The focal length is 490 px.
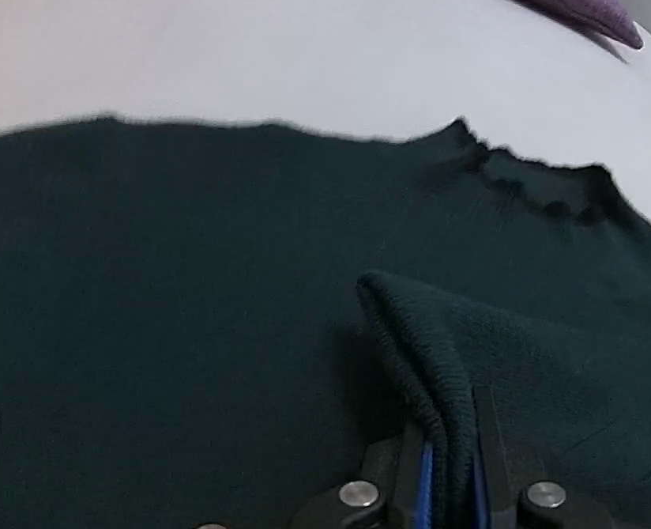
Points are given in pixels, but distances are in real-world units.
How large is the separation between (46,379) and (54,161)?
0.085 meters

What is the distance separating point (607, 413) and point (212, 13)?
0.309 metres

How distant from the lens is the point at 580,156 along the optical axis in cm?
28.9

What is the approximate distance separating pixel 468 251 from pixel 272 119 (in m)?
0.109

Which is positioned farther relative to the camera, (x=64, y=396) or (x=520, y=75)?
(x=520, y=75)

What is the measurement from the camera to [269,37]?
27.5cm

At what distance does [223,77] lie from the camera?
0.233 m

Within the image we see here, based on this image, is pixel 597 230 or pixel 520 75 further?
pixel 520 75

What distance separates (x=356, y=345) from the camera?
0.147m

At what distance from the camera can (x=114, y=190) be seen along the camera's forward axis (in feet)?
0.521

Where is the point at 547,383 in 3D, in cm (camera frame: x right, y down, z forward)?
(7.3, 4.1, 14.7)

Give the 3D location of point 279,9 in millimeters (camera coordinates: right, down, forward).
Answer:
(-41, -178, 309)

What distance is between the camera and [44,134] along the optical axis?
16.7 cm

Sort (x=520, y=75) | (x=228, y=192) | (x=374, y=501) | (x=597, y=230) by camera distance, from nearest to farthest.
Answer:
(x=374, y=501) → (x=228, y=192) → (x=597, y=230) → (x=520, y=75)

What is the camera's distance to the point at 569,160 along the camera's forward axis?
27.8 cm

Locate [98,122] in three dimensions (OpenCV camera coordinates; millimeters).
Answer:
(-95, -55, 176)

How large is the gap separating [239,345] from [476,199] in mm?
129

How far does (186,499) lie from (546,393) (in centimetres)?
11.8

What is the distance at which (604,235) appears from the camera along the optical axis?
0.721 feet

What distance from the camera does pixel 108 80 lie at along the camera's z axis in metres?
0.209

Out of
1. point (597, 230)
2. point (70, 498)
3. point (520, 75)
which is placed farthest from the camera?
point (520, 75)

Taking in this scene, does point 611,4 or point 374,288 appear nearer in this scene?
point 374,288

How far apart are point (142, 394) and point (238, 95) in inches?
6.10
